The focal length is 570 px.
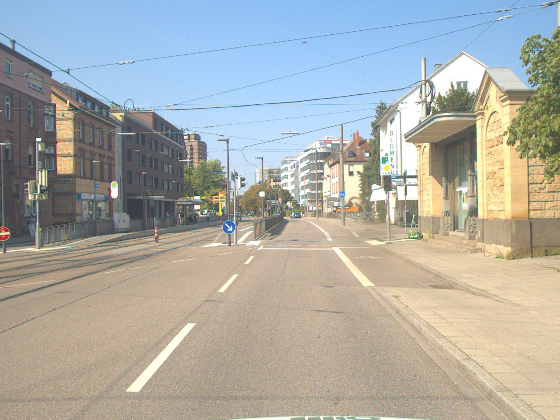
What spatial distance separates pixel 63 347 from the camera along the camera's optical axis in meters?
6.85

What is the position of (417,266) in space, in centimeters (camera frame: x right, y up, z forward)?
(394, -155, 1605)

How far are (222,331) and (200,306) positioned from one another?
2139 millimetres

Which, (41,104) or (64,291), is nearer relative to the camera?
(64,291)

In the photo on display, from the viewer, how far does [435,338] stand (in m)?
6.63

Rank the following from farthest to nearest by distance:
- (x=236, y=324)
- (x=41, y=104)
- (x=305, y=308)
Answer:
(x=41, y=104)
(x=305, y=308)
(x=236, y=324)

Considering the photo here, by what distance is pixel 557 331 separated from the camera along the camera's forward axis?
6879 mm

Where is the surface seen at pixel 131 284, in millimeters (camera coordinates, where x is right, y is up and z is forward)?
(-3360, -1606, 12943)

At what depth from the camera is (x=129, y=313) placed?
29.5 feet

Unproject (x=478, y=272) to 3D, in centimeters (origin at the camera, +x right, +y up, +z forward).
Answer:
(480, -143, 1347)

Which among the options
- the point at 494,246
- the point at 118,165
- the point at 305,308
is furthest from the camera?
the point at 118,165

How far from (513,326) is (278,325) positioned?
3.10m

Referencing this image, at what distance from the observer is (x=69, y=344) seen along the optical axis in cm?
699

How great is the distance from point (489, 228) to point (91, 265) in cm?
1297

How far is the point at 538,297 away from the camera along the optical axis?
9.53 metres

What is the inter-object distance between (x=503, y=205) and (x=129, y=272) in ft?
35.9

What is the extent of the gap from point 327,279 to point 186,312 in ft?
17.4

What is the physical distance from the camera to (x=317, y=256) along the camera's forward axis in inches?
809

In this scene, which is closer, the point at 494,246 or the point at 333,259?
the point at 494,246

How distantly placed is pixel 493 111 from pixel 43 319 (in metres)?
13.7

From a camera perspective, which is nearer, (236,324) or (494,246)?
(236,324)

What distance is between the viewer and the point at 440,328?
7212 millimetres

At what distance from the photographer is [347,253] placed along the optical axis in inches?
852
